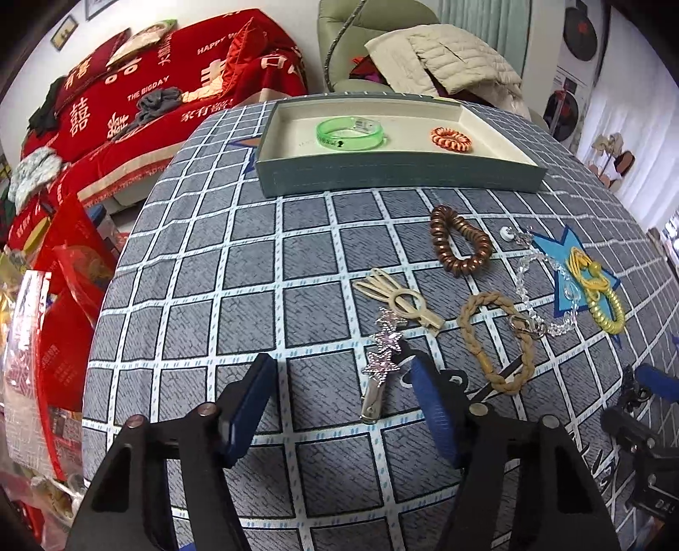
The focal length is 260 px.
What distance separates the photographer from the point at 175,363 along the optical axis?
123 millimetres

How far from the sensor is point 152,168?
81.6 centimetres

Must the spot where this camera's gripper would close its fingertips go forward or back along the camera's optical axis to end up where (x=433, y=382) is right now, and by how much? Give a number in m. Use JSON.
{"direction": "back", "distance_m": 0.040}

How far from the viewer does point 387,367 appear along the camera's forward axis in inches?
4.77

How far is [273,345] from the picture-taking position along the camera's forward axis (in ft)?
0.43

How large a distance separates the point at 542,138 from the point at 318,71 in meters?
1.46

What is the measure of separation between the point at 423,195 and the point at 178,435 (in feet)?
0.74

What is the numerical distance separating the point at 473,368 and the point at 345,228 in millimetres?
123

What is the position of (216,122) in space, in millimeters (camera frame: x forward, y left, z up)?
(346, 218, 290)

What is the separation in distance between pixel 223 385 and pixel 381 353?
83mm

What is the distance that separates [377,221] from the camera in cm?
18.4

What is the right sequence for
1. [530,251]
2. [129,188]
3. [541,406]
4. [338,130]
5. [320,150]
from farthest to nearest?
[129,188]
[338,130]
[320,150]
[530,251]
[541,406]

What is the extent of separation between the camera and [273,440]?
10.4 cm

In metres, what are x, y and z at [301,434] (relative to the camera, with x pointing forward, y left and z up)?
(0.106, 0.018, -0.066)

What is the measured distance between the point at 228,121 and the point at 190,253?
0.32 m

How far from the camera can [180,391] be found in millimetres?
115

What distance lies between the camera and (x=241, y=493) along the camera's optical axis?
3.43 inches

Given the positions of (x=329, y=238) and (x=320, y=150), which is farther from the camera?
(x=320, y=150)

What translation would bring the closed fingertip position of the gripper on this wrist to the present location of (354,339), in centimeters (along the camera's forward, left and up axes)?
(0.3, -0.7, 0.9)

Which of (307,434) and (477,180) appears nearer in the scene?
(307,434)

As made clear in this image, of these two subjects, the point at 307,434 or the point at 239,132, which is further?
the point at 239,132

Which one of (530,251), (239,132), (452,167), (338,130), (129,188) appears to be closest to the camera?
(530,251)

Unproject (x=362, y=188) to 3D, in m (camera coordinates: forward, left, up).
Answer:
(0.210, -0.017, 0.086)

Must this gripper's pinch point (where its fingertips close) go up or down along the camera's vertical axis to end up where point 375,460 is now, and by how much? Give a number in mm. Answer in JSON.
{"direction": "down", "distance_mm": 41}

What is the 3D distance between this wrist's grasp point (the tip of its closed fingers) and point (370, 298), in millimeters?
38

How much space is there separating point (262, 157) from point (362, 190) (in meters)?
0.09

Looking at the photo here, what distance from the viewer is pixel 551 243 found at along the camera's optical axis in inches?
6.96
